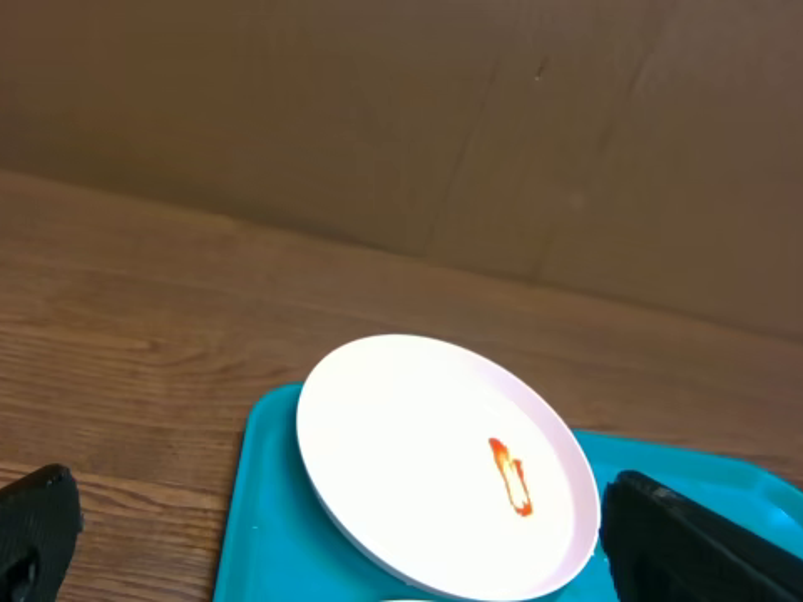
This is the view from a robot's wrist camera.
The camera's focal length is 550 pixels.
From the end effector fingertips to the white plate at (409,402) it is 28.3 centimeters.
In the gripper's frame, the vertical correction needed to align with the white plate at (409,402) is 15.3 centimeters down.
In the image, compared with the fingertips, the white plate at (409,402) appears higher.
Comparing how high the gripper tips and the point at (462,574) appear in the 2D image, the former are higher.
